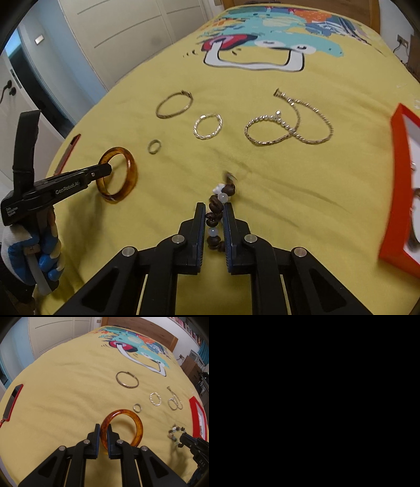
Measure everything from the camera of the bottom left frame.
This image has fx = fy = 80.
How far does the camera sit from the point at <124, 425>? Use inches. 5.8 inches
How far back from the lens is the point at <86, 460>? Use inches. 4.3 inches
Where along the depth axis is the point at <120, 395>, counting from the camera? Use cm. 18.3 centimeters
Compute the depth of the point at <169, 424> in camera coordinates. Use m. 0.156 meters
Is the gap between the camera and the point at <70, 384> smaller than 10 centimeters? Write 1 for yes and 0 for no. 0
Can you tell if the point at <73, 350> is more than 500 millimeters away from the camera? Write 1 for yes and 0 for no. 0
